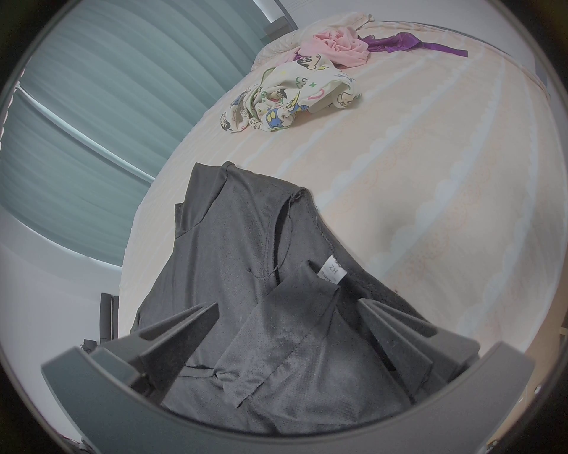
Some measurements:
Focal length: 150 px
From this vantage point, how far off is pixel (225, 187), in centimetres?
22 cm.

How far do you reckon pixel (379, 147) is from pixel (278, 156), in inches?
5 in.

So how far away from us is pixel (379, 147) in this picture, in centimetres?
13 cm.

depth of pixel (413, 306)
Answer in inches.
3 in.

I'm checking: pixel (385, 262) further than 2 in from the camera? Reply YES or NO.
YES.

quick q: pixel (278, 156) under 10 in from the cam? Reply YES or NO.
YES.

